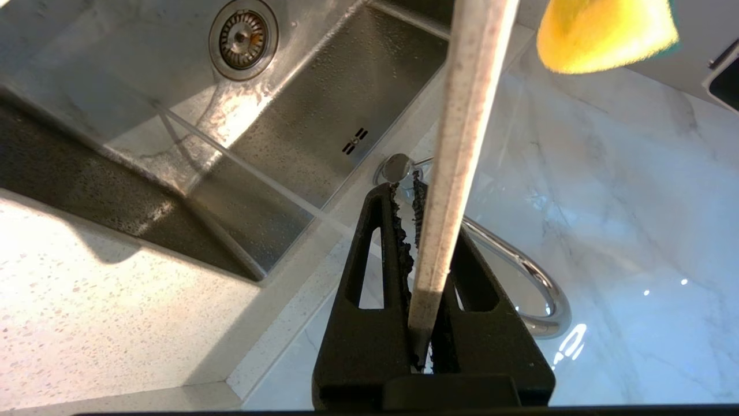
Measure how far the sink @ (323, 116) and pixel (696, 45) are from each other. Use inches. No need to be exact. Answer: 25
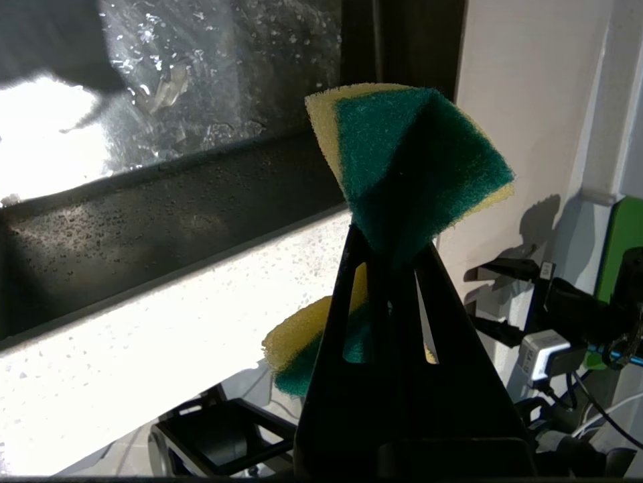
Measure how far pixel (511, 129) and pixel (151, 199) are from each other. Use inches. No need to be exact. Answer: 15
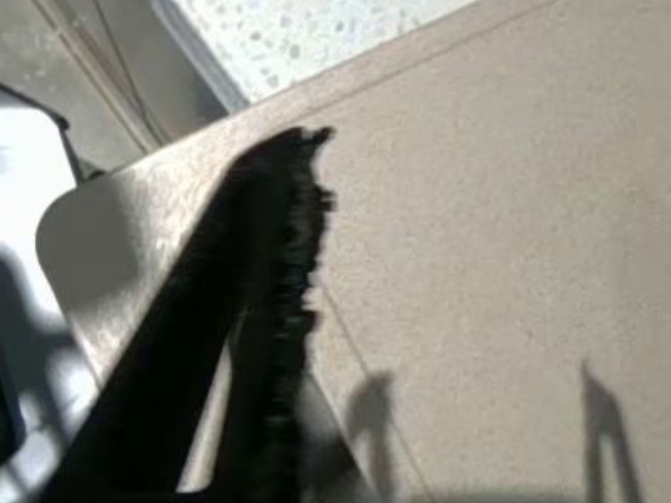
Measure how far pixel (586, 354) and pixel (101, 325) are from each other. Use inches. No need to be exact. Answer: 5
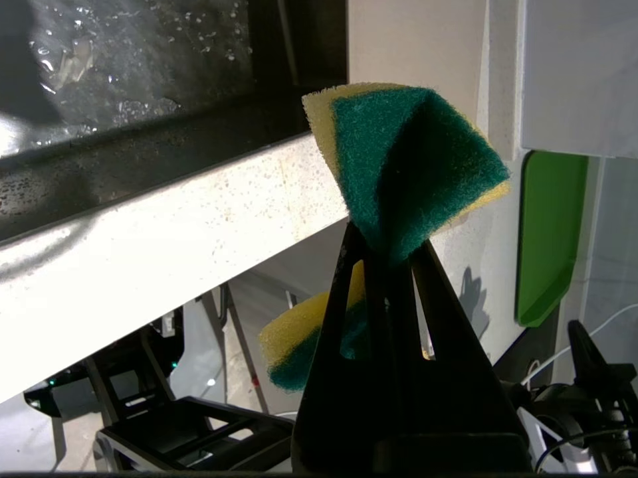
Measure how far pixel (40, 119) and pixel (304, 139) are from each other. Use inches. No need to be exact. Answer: 11
